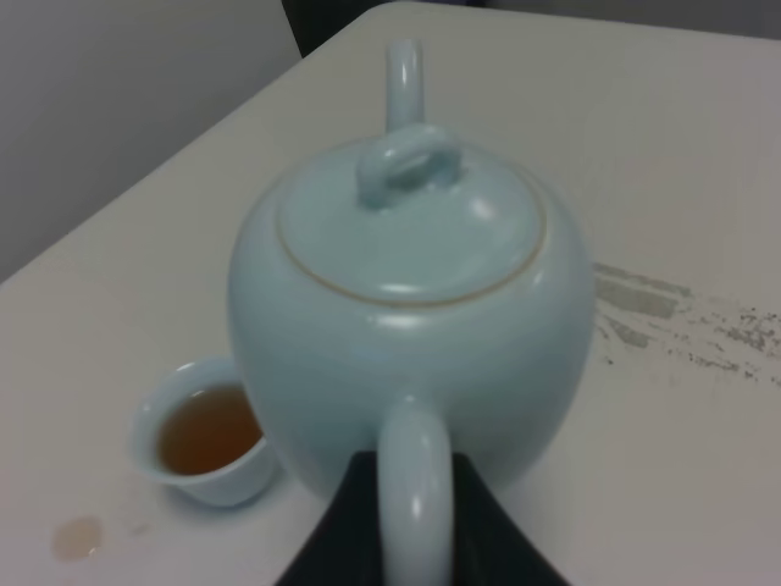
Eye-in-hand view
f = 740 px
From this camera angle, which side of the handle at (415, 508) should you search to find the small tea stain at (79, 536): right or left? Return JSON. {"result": "left"}
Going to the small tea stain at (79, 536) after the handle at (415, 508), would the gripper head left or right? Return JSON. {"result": "left"}
